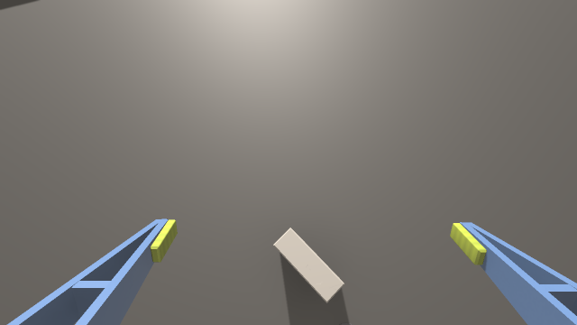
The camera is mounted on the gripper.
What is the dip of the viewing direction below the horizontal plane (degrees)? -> 74
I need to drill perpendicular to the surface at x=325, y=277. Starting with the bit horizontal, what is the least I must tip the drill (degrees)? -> 90
